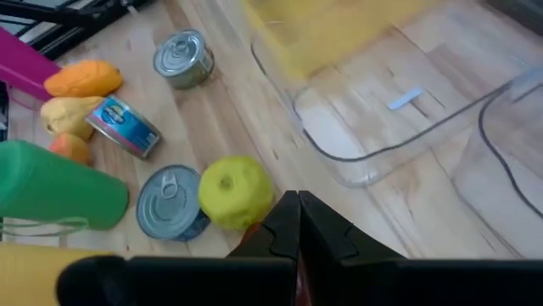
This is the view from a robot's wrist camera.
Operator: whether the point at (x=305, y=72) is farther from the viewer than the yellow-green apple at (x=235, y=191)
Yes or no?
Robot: Yes
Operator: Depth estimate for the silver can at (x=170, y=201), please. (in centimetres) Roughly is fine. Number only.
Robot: 31
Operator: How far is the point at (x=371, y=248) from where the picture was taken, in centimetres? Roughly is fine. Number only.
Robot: 6
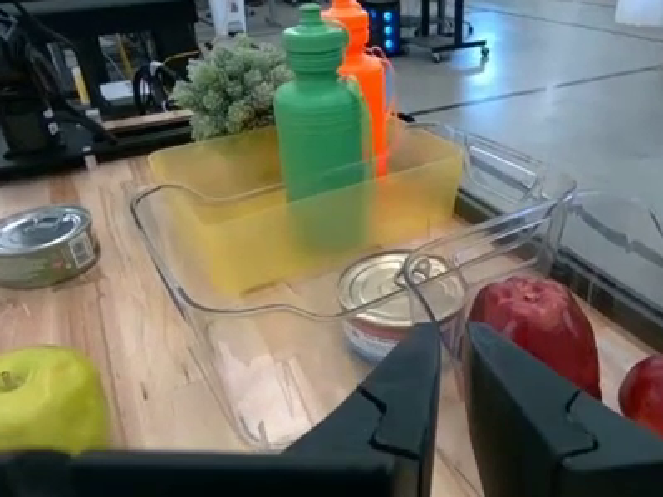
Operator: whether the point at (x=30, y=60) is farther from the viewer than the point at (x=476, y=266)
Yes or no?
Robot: Yes
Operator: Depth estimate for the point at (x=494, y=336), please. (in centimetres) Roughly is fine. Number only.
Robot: 9
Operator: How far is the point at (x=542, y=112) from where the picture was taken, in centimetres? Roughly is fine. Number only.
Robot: 345
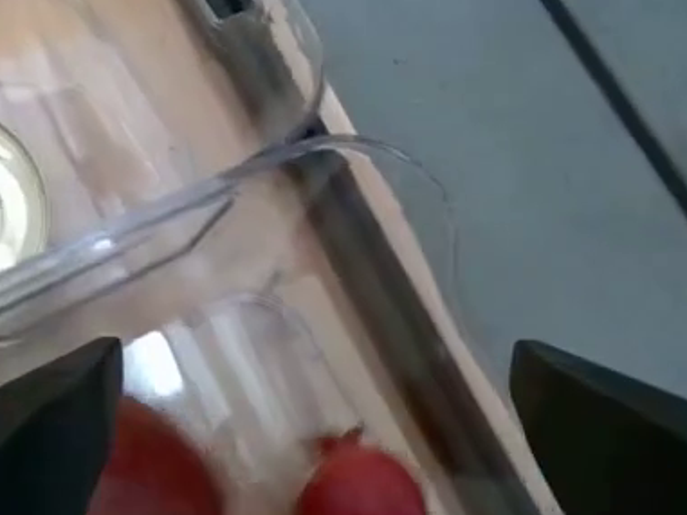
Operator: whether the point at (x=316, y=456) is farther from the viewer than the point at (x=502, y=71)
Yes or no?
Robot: No
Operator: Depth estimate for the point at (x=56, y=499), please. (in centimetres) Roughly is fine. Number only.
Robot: 8
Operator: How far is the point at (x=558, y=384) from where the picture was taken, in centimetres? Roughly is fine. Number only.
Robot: 10
